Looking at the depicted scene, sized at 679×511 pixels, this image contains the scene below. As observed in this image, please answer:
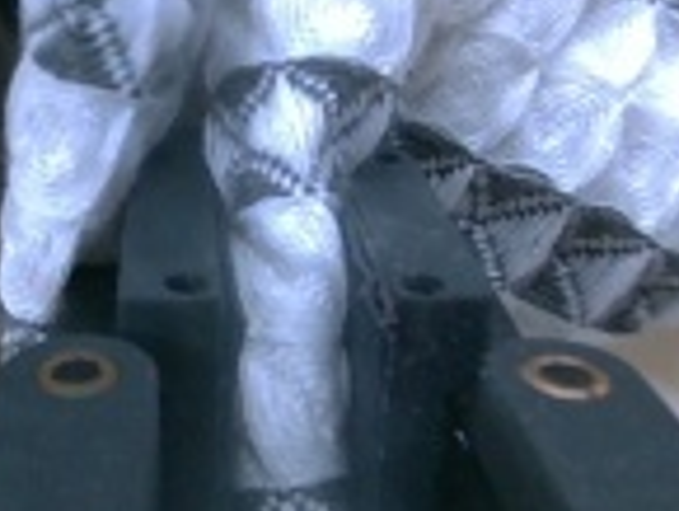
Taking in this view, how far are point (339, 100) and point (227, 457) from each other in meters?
0.030

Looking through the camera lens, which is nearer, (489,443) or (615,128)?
(489,443)

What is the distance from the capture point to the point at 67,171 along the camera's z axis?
0.269 ft

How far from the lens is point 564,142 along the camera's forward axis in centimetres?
10.0

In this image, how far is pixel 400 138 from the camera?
0.320ft

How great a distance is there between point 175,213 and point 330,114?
1.5 centimetres

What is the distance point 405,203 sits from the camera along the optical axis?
86mm

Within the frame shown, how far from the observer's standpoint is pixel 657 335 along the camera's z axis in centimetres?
15.3

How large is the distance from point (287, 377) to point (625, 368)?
0.082 feet

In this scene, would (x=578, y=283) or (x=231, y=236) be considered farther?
(x=578, y=283)

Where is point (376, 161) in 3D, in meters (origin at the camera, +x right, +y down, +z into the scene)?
(0.003, -0.008, 0.092)

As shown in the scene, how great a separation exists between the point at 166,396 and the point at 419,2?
4.0 centimetres

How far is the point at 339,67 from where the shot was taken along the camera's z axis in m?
0.085

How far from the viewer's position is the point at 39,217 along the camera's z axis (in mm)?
82

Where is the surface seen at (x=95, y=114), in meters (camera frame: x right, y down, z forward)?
(-0.020, -0.012, 0.082)

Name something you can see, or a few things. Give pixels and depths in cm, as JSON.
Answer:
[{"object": "bunched white cloth", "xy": [498, 35], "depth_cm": 9.6}]

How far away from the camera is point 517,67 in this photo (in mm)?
98
